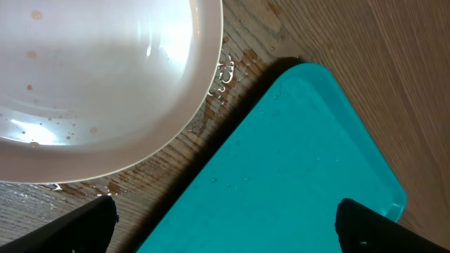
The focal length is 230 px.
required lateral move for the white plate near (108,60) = Left.
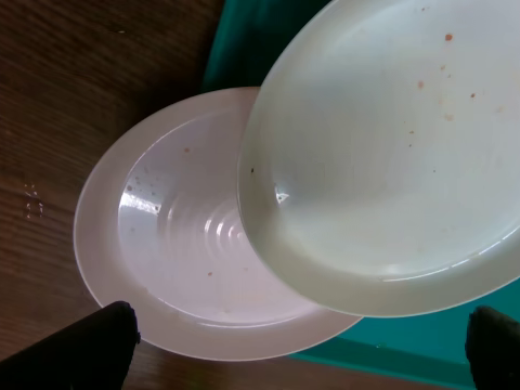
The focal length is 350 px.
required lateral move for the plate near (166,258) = Left.
